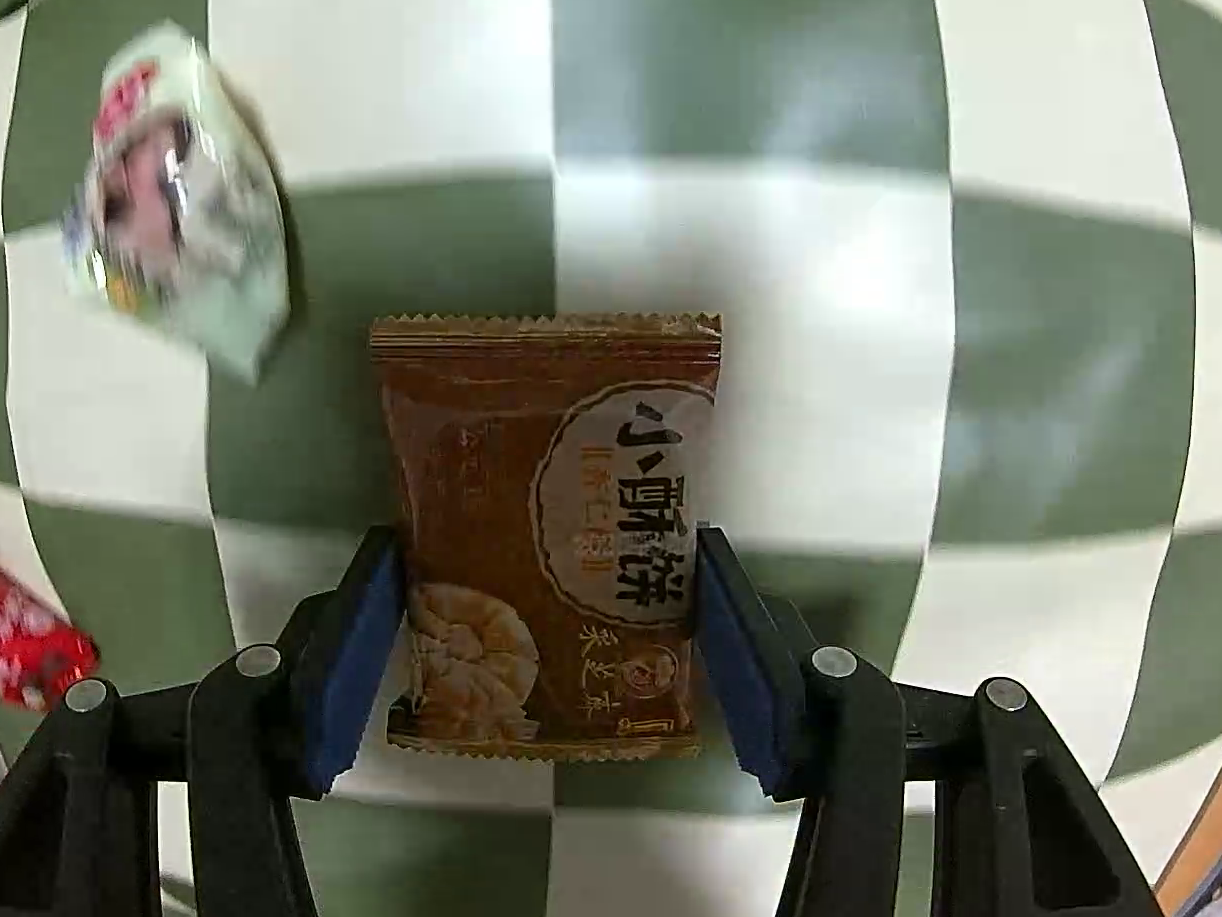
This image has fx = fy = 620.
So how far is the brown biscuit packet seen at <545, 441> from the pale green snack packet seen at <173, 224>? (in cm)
8.9 cm

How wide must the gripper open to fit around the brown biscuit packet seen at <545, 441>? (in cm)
5.2 cm

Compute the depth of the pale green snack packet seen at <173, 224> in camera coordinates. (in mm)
110 mm

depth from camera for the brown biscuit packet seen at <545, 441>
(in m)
0.103 m

